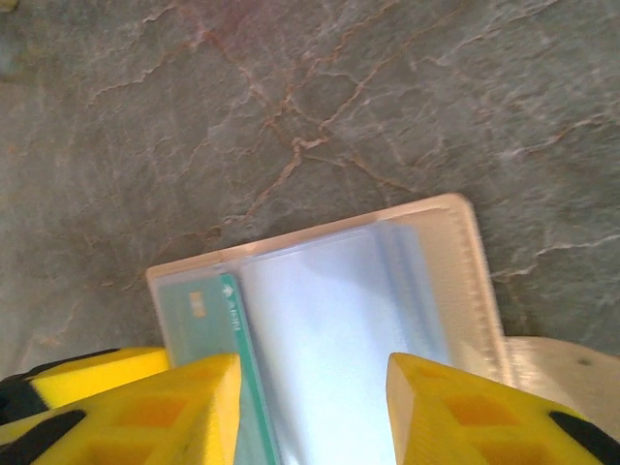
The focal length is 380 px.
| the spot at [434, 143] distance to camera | 0.11 metres |
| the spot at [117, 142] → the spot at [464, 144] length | 0.17 metres |
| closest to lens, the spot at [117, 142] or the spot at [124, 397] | The spot at [124, 397] |
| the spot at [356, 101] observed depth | 0.12 metres |
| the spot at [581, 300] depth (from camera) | 0.09 metres |
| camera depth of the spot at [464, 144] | 0.10 metres |
